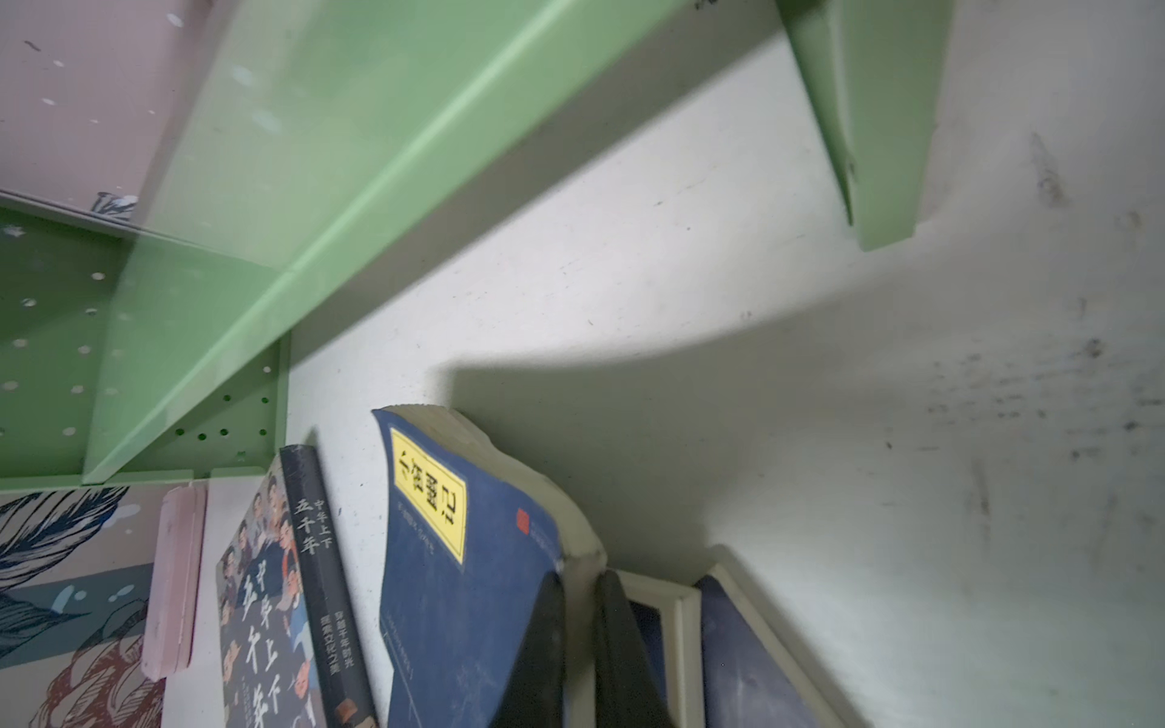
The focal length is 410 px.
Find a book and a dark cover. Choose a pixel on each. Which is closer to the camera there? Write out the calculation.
Book: pixel (293, 660), depth ≈ 27.5 cm
Dark cover: pixel (750, 693), depth ≈ 12.4 cm
Compare the depths: 12.4 < 27.5
Answer: dark cover
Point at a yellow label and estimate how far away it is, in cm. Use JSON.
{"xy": [434, 489], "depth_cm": 18.2}
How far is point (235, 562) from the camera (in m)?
0.367
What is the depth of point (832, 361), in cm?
13.5
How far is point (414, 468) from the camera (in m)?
0.202
